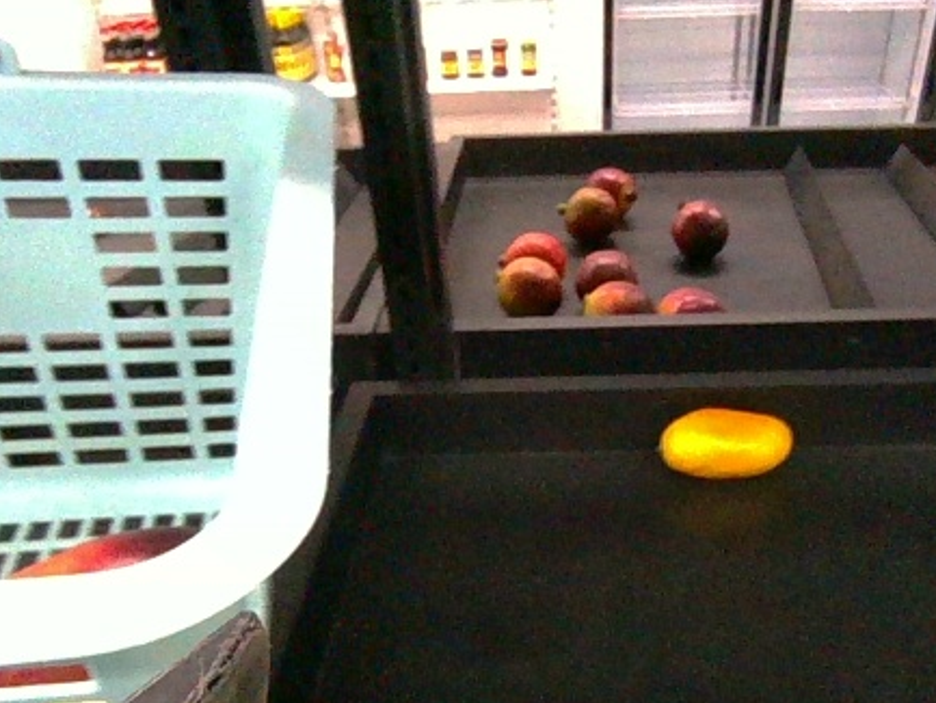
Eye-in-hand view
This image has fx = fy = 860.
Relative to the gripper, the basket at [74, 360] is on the left.
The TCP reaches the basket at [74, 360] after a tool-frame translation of 22.6 cm left, 8.8 cm down and 28.3 cm forward.
